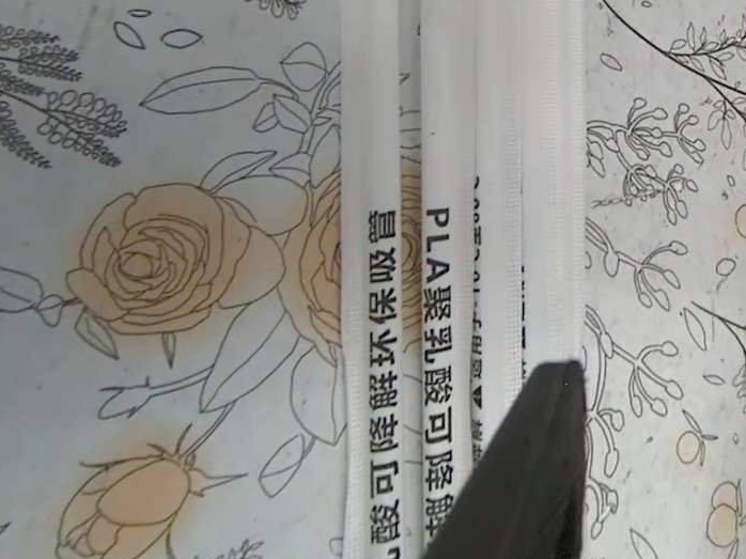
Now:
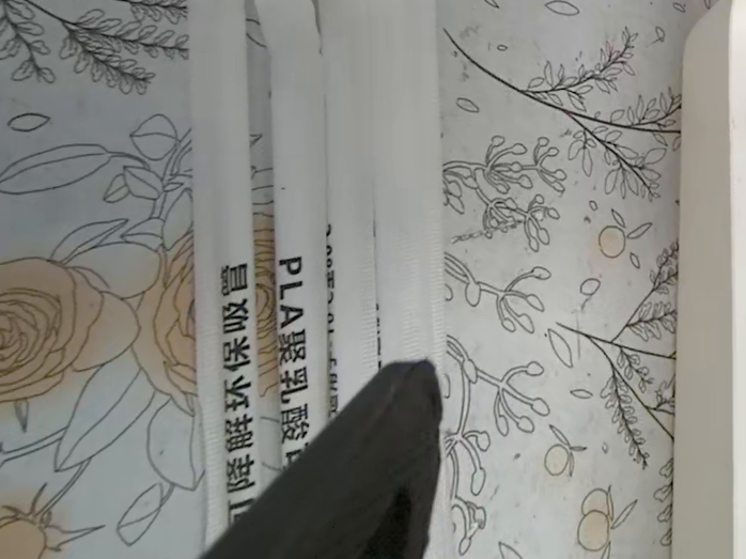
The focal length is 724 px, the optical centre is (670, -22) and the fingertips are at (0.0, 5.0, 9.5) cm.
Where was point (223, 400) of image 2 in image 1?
[368, 354]
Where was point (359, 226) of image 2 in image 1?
[506, 182]
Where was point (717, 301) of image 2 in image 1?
out of view
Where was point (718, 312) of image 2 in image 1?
out of view
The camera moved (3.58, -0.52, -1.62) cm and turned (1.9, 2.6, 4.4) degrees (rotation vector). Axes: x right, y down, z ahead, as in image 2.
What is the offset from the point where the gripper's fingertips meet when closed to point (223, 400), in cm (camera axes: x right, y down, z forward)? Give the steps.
Same point in image 1: (368, 354)
Lens distortion: small
Without the rotation = (368, 354) rotated by (-1.9, -2.6, -4.4) degrees = (355, 417)
Parallax in x = 355 - 223 = 132 px
Pixels from centre = 355 - 670 = -315 px
Depth = (focal length · move right - pixels from centre · move ahead) / parallax = (724 · 3.58 - (-315) · (-1.62)) / 132 = (2591.92 - 510.3) / 132 = 2081.62 / 132 = 15.8 cm
Right of the camera ≈ -9.8 cm
Down from the camera ≈ 8.6 cm
Offset = (right, down, depth) - fingertips = (-9.8, 8.6, 15.8) - (0.0, 5.0, 9.5) = (-9.8, 3.6, 6.3) cm
Between the fingers? no
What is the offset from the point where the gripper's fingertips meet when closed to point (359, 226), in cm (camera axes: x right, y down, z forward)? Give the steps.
Same point in image 1: (506, 182)
Lens distortion: small
Without the rotation = (506, 182) rotated by (-1.9, -2.6, -4.4) degrees = (487, 224)
Parallax in x = 487 - 359 = 128 px
Pixels from centre = 487 - 670 = -183 px
Depth = (focal length · move right - pixels from centre · move ahead) / parallax = (724 · 3.58 - (-183) · (-1.62)) / 128 = (2591.92 - 296.46) / 128 = 2295.46 / 128 = 17.9 cm
Right of the camera ≈ -7.7 cm
Down from the camera ≈ 5.7 cm
Offset = (right, down, depth) - fingertips = (-7.7, 5.7, 17.9) - (0.0, 5.0, 9.5) = (-7.7, 0.7, 8.4) cm
Between the fingers? no
